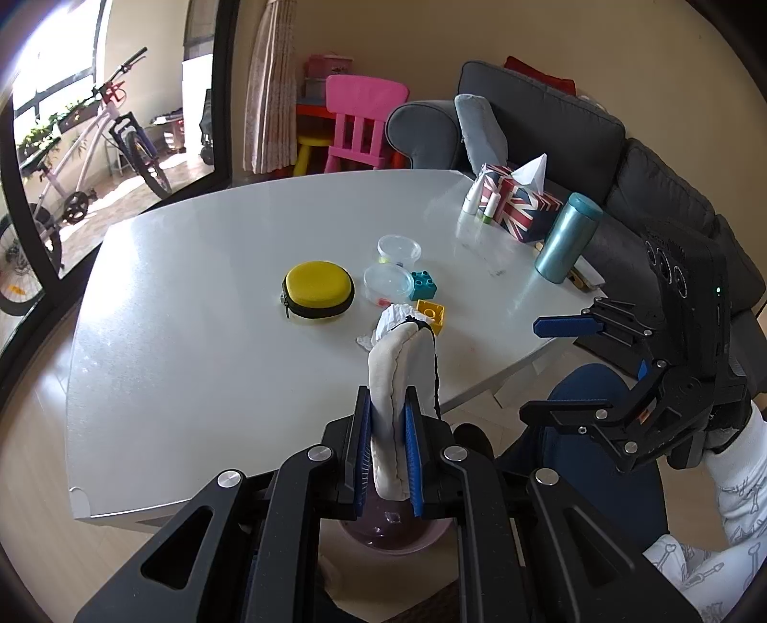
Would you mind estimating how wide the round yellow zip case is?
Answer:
7.7 centimetres
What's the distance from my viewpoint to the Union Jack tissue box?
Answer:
49.4 centimetres
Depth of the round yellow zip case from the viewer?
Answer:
29.9 centimetres
